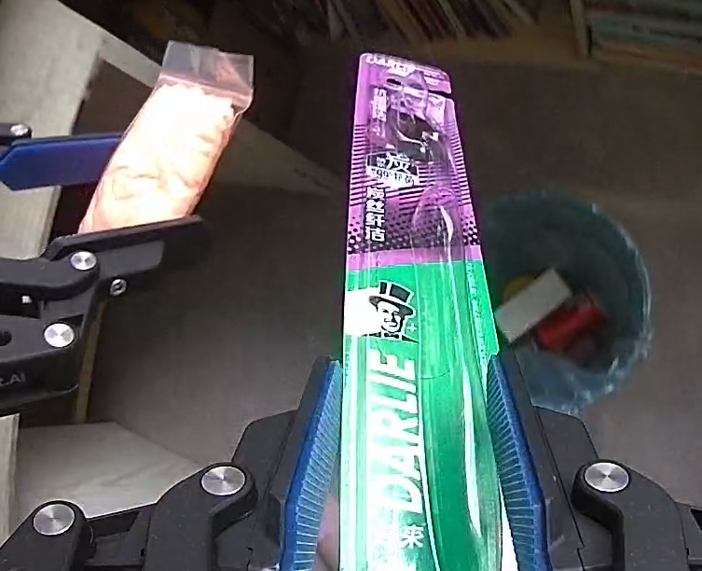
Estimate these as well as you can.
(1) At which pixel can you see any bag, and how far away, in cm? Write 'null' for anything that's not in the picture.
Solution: x=174, y=155, 17.4 cm
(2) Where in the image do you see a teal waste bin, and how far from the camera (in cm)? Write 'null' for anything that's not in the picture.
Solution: x=626, y=276, 59.0 cm
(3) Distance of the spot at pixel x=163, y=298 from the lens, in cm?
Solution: 112.2 cm
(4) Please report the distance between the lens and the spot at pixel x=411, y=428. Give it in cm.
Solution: 12.4 cm
